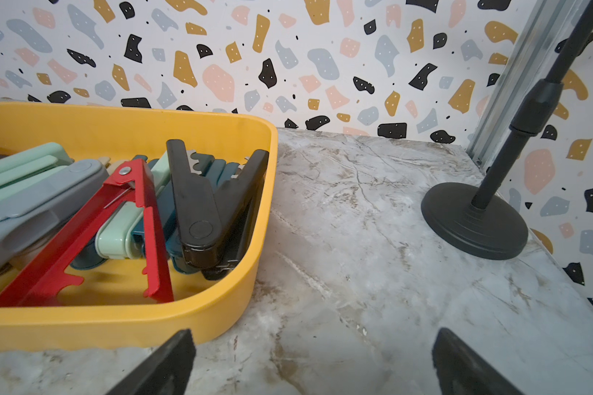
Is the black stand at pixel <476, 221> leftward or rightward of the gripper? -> Right
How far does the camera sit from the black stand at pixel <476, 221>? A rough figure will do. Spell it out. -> Twenty-eight centimetres
